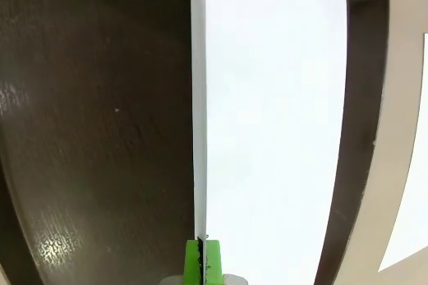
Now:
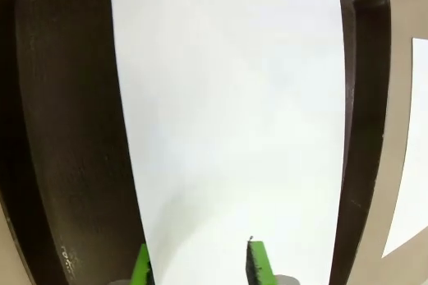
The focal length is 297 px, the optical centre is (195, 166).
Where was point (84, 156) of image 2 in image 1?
[44, 151]
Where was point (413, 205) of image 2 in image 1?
[418, 218]
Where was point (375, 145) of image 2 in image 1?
[366, 154]
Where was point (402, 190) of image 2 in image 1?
[405, 201]
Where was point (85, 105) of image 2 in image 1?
[43, 104]
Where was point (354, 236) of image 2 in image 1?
[339, 250]
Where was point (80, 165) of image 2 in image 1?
[41, 160]
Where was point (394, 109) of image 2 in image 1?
[398, 113]
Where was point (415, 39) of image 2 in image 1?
out of view
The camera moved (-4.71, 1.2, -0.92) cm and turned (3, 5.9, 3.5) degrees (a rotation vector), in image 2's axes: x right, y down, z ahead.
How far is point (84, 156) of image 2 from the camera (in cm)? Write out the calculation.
In image 1: (44, 151)
Lens distortion: too large to triangulate
Depth ≈ 17.3 cm
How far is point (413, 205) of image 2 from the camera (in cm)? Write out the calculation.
In image 1: (418, 218)
Lens distortion: too large to triangulate
Depth ≈ 33.9 cm
